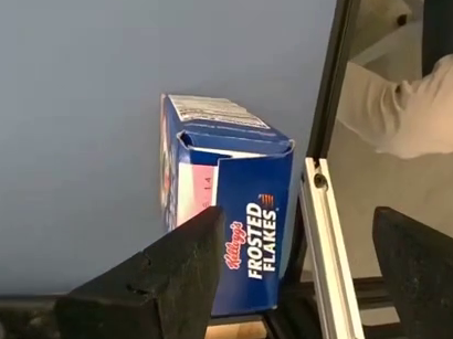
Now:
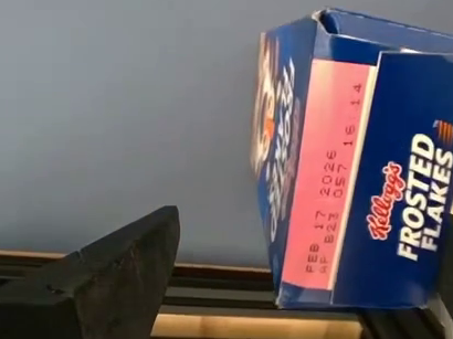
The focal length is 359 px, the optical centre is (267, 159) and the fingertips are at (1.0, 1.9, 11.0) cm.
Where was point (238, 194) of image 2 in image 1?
[151, 227]
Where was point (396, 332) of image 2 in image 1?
[287, 325]
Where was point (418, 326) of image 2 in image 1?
[303, 318]
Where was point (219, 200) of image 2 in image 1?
[136, 233]
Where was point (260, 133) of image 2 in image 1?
[162, 182]
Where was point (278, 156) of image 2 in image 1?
[171, 210]
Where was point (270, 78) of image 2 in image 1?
[166, 143]
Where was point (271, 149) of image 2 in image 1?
[168, 201]
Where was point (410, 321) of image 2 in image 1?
[298, 315]
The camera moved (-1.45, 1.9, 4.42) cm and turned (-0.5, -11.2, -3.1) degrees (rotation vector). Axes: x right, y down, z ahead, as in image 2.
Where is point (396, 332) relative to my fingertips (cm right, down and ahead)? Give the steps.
In image 1: (287, 325)
Lens distortion: small
Corrected for the turn = (287, 325) rotated by (0.5, 11.2, 3.1) degrees = (350, 329)
Shift in x = 350 - 396 = -46 px
Pixels from centre = 350 - 267 = 83 px
Depth = (focal length × move right - pixels from centre × move ahead) / shift = (359 × (-1.45) - 83 × 4.42) / (-46) = (-520.55 - 366.86) / (-46) = -887.41 / (-46) = 19.3 cm
Right of the camera = (x - centre x) × depth / focal length = (396 - 267) × 19.3 / 359 = 6.9 cm
Down from the camera = (y - centre y) × depth / focal length = (332 - 159) × 19.3 / 359 = 9.3 cm
Offset = (right, down, depth) - fingertips = (6.9, 9.3, 19.3) - (1.0, 1.9, 11.0) = (5.9, 7.4, 8.3) cm
Between the fingers? no
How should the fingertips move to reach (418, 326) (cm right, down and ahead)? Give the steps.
In image 1: (303, 318)
Lens distortion: small
Corrected for the turn = (303, 318) rotated by (0.5, 11.2, 3.1) degrees = (367, 324)
Shift in x = 367 - 418 = -51 px
Pixels from centre = 367 - 267 = 100 px
Depth = (focal length × move right - pixels from centre × move ahead) / shift = (359 × (-1.45) - 100 × 4.42) / (-51) = (-520.55 - 442) / (-51) = -962.55 / (-51) = 18.9 cm
Right of the camera = (x - centre x) × depth / focal length = (418 - 267) × 18.9 / 359 = 7.9 cm
Down from the camera = (y - centre y) × depth / focal length = (326 - 159) × 18.9 / 359 = 8.8 cm
Offset = (right, down, depth) - fingertips = (7.9, 8.8, 18.9) - (1.0, 1.9, 11.0) = (6.9, 6.9, 7.9) cm
Between the fingers? no
